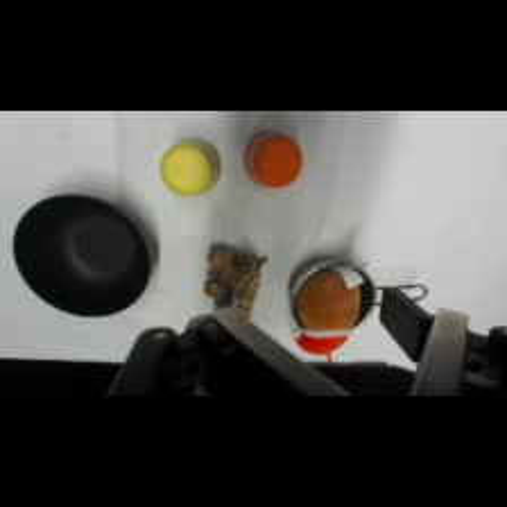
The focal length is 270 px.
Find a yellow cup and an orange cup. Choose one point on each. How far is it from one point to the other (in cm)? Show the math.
Yellow cup: pixel (191, 168), depth ≈ 32.2 cm
Orange cup: pixel (272, 159), depth ≈ 31.7 cm
Difference across the image ≈ 9.6 cm
Depth difference = 32.2 - 31.7 = 0.5 cm
Total distance = √(difference across the image² + depth difference²) = √(9.6² + 0.5²) = 9.6 cm
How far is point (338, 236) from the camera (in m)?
0.445
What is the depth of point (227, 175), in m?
0.401
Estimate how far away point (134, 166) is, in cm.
38.8
